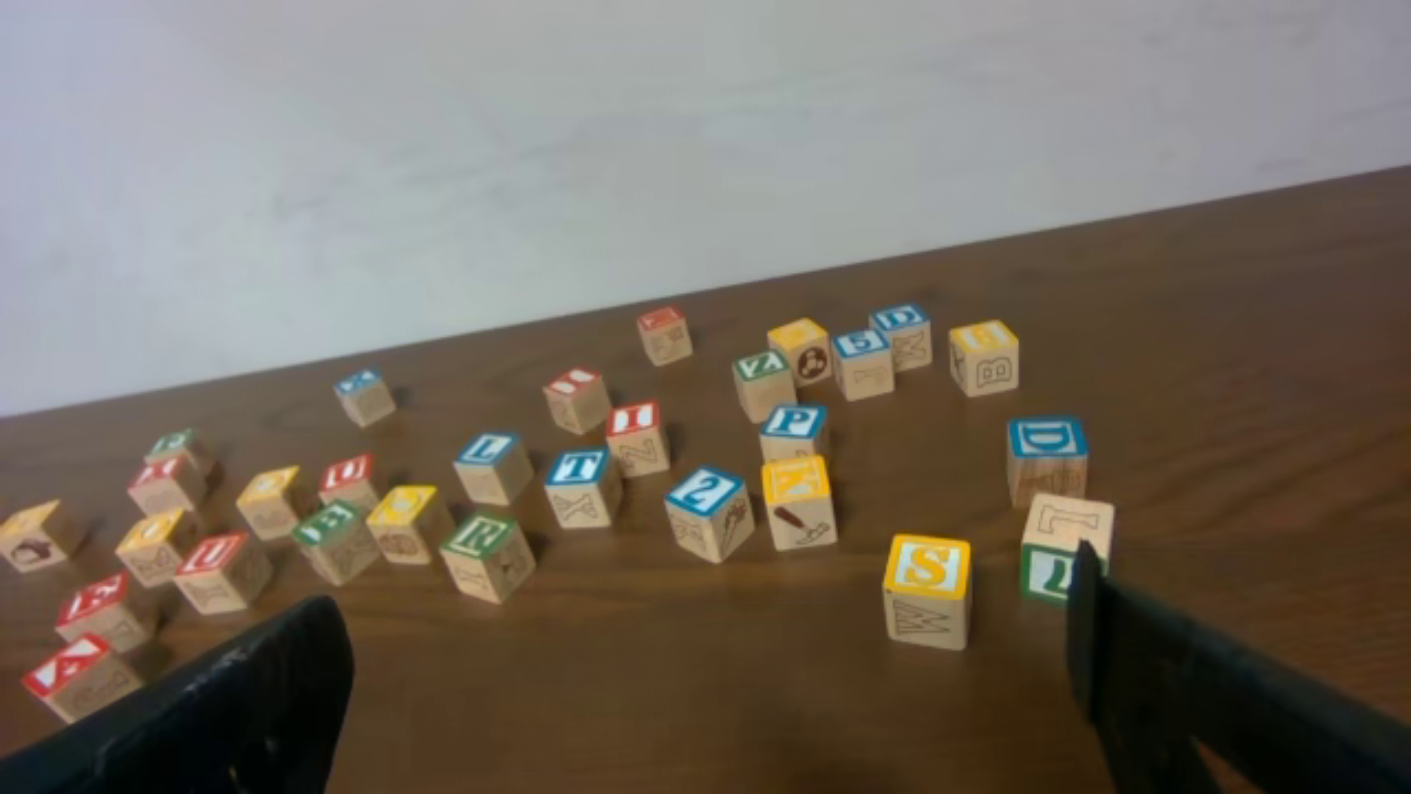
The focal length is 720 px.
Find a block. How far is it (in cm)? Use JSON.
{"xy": [929, 563], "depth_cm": 27.7}
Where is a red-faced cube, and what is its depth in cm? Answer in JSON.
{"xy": [100, 614], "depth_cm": 36.4}
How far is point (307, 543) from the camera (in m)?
0.377
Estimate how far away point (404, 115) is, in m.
0.564
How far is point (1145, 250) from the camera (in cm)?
52.3
